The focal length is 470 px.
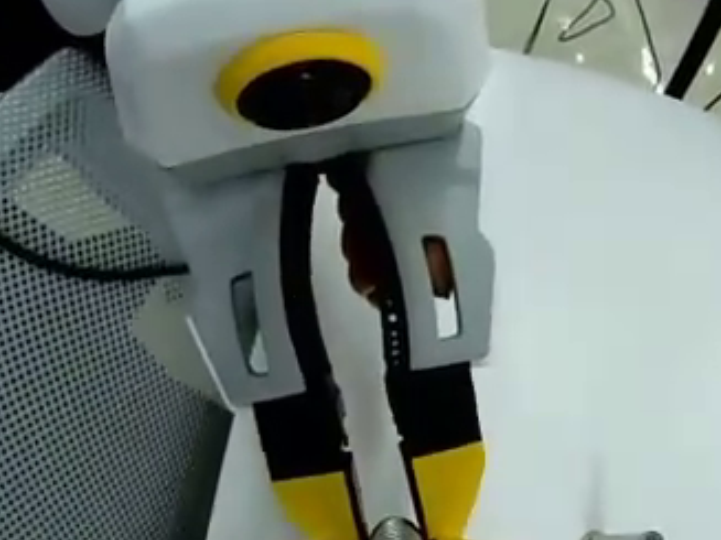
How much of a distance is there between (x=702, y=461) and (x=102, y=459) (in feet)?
1.071

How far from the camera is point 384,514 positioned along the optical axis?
202mm

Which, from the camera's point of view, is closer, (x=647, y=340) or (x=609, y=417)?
(x=609, y=417)

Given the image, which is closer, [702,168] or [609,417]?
[609,417]

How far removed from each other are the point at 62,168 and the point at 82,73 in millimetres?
42

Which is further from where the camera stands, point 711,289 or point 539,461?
point 711,289

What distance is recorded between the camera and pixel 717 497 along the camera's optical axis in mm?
192

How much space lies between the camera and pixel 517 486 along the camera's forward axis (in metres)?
0.207

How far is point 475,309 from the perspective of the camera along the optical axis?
12.2cm

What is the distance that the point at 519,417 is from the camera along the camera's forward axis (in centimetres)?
22.7

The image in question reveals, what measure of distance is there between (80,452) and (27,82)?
0.160 meters

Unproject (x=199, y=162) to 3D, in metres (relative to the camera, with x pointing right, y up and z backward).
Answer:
(-0.036, 0.025, -0.098)

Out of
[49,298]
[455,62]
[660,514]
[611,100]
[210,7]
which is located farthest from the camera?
[611,100]

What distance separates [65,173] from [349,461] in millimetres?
162

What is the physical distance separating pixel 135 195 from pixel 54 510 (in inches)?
5.82

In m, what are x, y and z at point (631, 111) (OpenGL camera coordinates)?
(0.258, 0.165, -0.384)

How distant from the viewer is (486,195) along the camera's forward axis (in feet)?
1.030

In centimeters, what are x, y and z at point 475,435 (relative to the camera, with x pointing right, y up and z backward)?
(3.1, -4.5, -11.9)

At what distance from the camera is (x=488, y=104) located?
373 mm

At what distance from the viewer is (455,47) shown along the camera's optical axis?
0.072m

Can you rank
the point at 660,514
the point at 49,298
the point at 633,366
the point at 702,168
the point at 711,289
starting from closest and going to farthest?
1. the point at 49,298
2. the point at 660,514
3. the point at 633,366
4. the point at 711,289
5. the point at 702,168

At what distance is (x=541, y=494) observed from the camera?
0.667ft

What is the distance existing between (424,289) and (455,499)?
0.194 feet
